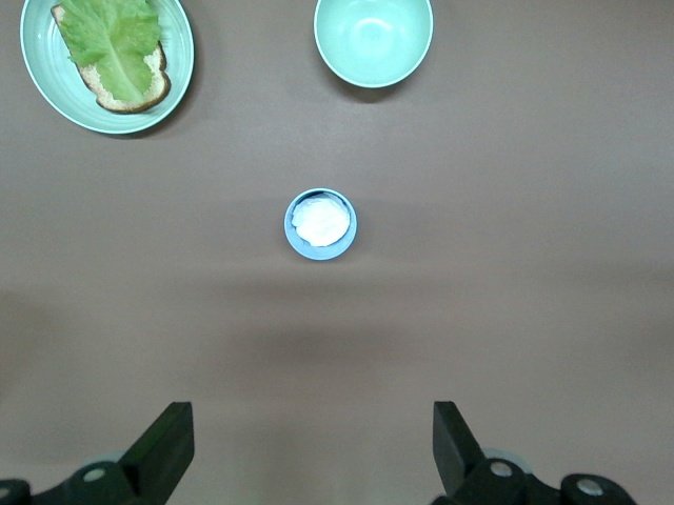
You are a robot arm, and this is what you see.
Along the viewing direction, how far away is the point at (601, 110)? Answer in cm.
53.5 cm or so.
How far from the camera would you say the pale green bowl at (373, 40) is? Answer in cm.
Estimated at 50.1 cm.
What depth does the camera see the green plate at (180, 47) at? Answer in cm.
It's 49.7 cm away.
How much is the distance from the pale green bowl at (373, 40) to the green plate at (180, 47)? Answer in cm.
Around 23.7 cm, point to point.
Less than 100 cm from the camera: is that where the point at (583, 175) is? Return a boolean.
true
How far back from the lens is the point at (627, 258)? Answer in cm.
I'd estimate 57.1 cm.
